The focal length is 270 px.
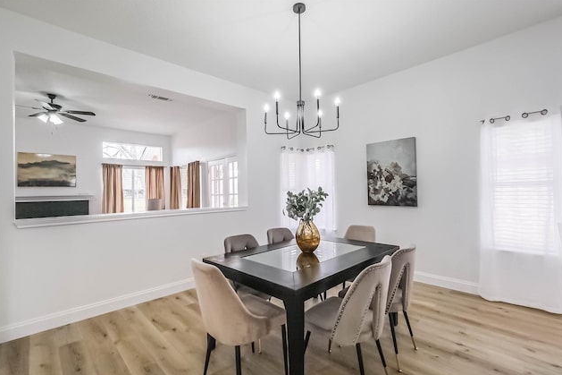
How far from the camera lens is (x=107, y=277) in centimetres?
298

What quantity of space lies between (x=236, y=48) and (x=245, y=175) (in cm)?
184

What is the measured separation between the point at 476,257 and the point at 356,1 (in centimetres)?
310

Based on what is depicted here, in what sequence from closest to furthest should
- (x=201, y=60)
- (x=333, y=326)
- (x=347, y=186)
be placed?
(x=333, y=326) → (x=201, y=60) → (x=347, y=186)

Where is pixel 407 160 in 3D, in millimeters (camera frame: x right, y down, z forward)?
(1747, -370, 3656)

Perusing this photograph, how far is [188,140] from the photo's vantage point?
6.77m

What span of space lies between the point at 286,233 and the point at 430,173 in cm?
209

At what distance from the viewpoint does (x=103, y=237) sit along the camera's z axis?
2.96 m

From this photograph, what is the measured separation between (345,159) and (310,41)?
2.01m

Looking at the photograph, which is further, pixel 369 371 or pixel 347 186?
pixel 347 186

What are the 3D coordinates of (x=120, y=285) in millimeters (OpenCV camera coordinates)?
(-1854, 1132, 3061)

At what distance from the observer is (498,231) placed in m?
2.99

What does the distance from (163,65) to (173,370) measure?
3.25 metres

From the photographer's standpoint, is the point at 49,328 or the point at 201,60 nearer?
the point at 49,328

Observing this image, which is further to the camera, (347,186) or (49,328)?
(347,186)

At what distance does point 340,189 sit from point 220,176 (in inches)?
104

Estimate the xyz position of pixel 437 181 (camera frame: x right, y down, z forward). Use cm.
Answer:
(204, -8, 347)

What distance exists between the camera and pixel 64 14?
8.02 feet

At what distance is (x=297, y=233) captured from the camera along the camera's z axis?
2330mm

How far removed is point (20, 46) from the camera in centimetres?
244

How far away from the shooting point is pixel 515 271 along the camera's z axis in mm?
2887

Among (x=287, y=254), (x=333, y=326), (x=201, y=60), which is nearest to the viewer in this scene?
(x=333, y=326)

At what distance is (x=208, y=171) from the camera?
605 centimetres
